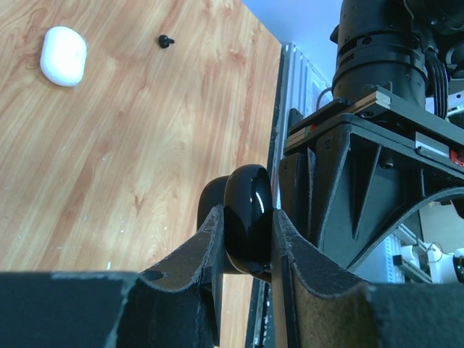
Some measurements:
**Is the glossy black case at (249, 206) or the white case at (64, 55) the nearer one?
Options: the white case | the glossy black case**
the glossy black case

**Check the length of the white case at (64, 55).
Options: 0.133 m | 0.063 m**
0.063 m

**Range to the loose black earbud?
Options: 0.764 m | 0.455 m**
0.455 m

